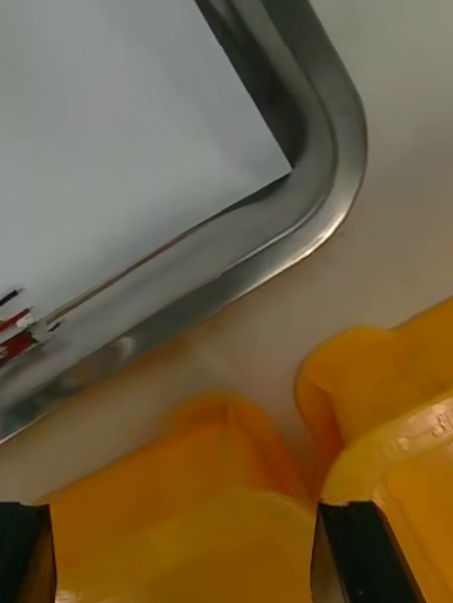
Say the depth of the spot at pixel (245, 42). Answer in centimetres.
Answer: 18.2 centimetres
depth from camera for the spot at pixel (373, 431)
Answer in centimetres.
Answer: 17.5 centimetres
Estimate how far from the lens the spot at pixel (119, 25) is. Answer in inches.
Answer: 7.1 inches
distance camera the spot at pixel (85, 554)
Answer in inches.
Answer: 7.3 inches
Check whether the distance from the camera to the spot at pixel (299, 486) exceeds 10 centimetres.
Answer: Yes
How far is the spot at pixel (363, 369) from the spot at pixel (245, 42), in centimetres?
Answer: 12.3 centimetres
